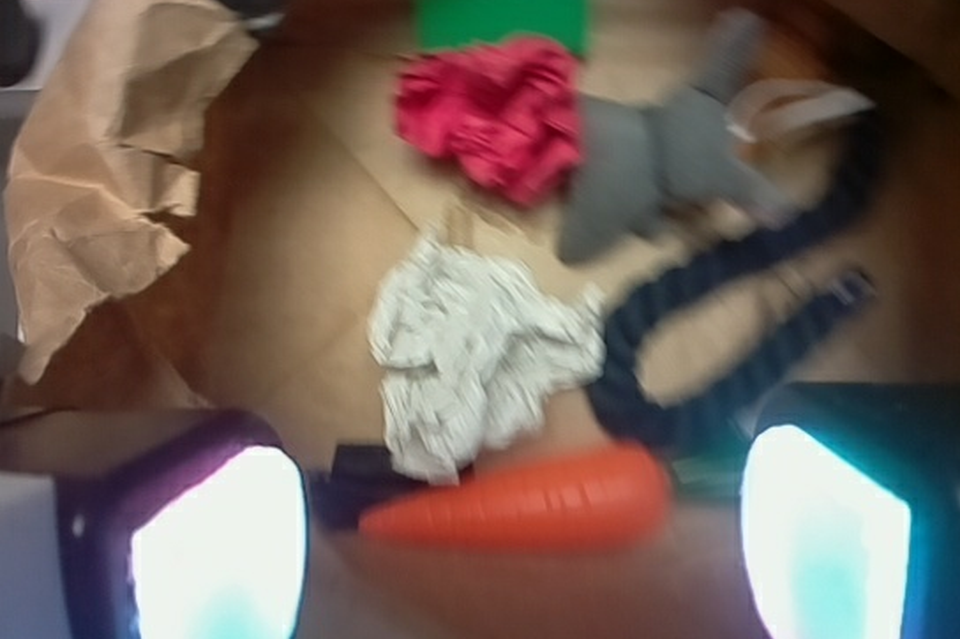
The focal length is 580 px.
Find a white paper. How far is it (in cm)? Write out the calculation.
Pixel: (470, 353)
Endpoints: (441, 480), (511, 260)
Apparent size = √((511 - 441)² + (480 - 260)²) = 231 px
True size ≈ 7.3 cm
Distance = focal length · true size / apparent size = 580 · 7.3 / 231 = 18.3 cm
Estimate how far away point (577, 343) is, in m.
0.190
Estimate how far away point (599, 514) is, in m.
0.175
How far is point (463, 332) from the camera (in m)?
0.179
